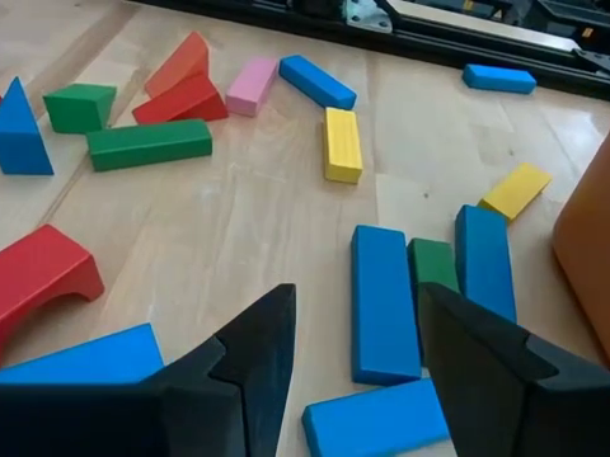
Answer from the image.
If the green block at (140,145) slides left in the image, does the sideways gap between it and the long blue block at (385,420) get smaller?
no

A gripper sweeps horizontally across the image from the left edge to the right edge. Which does it pass first, the green block at (140,145) or the long blue block at (385,420)?
the green block

